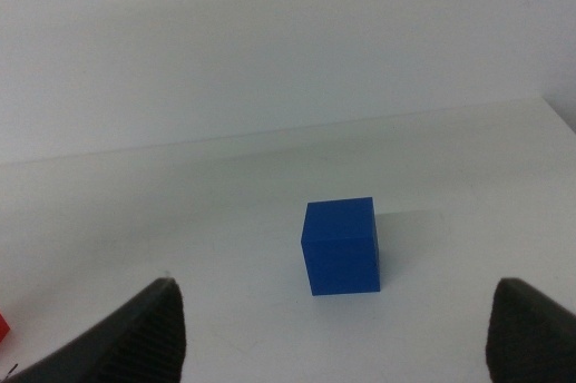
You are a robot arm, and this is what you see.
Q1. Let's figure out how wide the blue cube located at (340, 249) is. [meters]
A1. 0.049 meters.

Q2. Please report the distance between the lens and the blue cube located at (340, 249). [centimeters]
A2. 33.9 centimeters.

